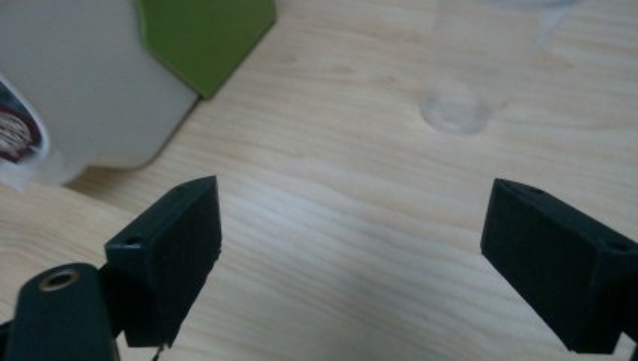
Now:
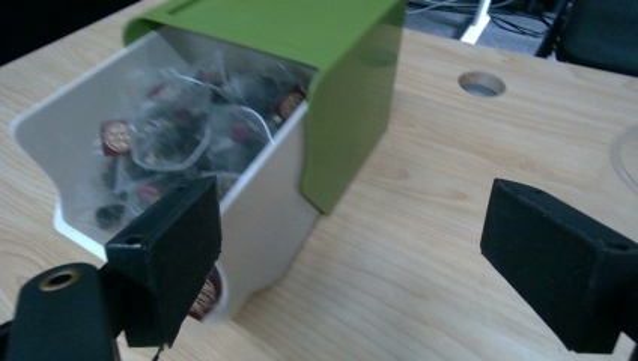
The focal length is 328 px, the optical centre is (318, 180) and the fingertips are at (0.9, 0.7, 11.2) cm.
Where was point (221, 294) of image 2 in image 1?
[43, 139]
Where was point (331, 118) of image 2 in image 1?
out of view
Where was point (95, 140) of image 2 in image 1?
out of view
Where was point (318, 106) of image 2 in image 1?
out of view
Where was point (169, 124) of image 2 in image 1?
out of view
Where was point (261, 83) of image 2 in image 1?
out of view
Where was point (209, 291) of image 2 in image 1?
[22, 131]
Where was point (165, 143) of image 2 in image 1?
out of view
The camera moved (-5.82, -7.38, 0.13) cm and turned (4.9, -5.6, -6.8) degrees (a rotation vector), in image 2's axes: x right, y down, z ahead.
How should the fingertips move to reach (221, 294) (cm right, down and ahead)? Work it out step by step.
In image 1: (43, 139)
Lens distortion: small
Corrected for the turn = (43, 139) rotated by (-4.9, 5.6, 6.8) degrees = (100, 141)
Shift in y = 141 - 294 = -153 px
Pixels from centre = 141 - 180 = -39 px
Depth = (focal length * move down - pixels from centre * move ahead) / shift = (328 * (-7.38) - (-39) * 0.13) / (-153) = (-2420.64 - (-5.07)) / (-153) = -2415.57 / (-153) = 15.8 cm
Right of the camera = (x - centre x) * depth / focal length = (221 - 318) * 15.8 / 328 = -4.7 cm
Down from the camera = (y - centre y) * depth / focal length = (294 - 180) * 15.8 / 328 = 5.5 cm
Offset = (right, down, depth) - fingertips = (-4.7, 5.5, 15.8) - (0.9, 0.7, 11.2) = (-5.6, 4.8, 4.6) cm
Between the fingers? no
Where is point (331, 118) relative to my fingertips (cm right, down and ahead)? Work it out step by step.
In image 1: out of view, so can't triangulate
Estimated depth ≈ 18.5 cm
Right of the camera = (x - centre x) * depth / focal length = (331 - 318) * 18.5 / 328 = 0.7 cm
Down from the camera = (y - centre y) * depth / focal length = (118 - 180) * 18.5 / 328 = -3.5 cm
Offset = (right, down, depth) - fingertips = (0.7, -3.5, 18.5) - (0.9, 0.7, 11.2) = (-0.2, -4.2, 7.3) cm
Between the fingers? no
